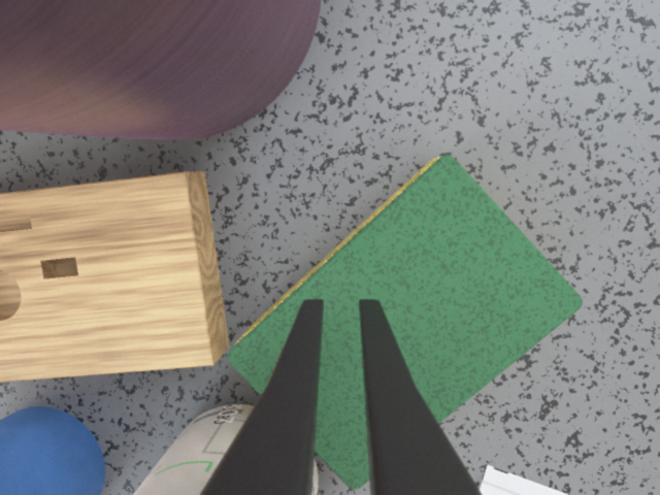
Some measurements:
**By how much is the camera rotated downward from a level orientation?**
81°

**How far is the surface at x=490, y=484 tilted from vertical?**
75°

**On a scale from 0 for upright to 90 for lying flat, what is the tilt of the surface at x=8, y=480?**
1°

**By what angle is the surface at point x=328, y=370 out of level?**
0°

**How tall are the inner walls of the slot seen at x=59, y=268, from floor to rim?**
1 centimetre

